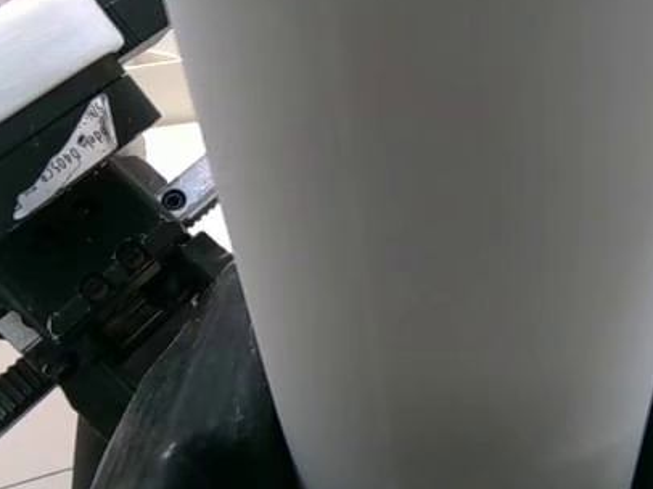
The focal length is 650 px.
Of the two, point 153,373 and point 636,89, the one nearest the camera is point 636,89.
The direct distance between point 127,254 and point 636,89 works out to ten centimetres.
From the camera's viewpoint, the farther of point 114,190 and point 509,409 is point 114,190.
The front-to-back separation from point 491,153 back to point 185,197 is nine centimetres.
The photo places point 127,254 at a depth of thirteen centimetres.
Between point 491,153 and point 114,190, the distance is ten centimetres.
